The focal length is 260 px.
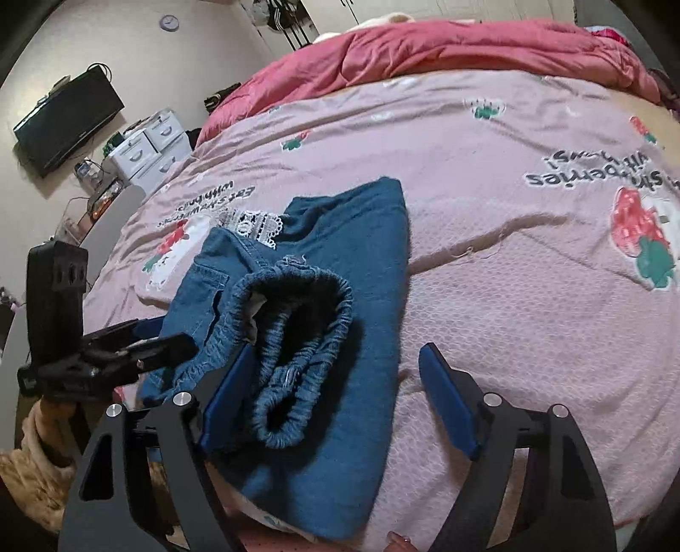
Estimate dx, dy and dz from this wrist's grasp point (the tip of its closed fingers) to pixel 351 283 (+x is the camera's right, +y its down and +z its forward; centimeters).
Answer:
(0.7, -3.4, 1.9)

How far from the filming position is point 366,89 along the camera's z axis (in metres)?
0.425

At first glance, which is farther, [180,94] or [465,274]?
[180,94]

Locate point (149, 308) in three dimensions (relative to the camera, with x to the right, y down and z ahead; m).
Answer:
(-0.243, 0.038, 0.272)

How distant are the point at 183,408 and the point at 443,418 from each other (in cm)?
8.9

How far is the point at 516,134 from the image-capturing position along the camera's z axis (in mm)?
208

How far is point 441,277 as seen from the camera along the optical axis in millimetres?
151

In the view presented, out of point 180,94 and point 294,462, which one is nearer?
point 294,462

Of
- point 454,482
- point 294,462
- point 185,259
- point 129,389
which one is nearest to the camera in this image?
point 454,482

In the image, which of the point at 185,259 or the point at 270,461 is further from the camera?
the point at 185,259

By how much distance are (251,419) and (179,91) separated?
2536 mm

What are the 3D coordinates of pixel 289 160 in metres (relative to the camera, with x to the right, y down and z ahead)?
(-0.071, -0.173, 0.348)

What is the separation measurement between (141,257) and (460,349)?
0.542m

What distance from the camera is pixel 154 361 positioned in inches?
4.82

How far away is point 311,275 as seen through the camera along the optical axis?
0.118 m

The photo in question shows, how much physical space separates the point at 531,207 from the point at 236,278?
22.0 cm

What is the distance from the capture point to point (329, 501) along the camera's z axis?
0.089 m

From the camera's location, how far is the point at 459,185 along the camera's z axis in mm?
198

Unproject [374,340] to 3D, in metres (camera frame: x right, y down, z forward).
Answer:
(0.018, 0.030, 0.126)

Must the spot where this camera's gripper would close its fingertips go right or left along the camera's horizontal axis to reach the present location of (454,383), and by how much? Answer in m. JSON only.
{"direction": "right", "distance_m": 0.040}

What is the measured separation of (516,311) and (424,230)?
0.290 feet

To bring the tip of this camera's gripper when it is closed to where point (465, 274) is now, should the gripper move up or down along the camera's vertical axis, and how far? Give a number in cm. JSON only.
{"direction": "up", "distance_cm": 4.0}

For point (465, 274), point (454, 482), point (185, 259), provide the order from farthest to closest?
point (185, 259)
point (465, 274)
point (454, 482)

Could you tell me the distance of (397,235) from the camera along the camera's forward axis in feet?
0.516

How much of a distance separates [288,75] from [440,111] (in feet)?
2.045

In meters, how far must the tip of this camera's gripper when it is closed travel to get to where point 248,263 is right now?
0.084

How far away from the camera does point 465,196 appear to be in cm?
18.7
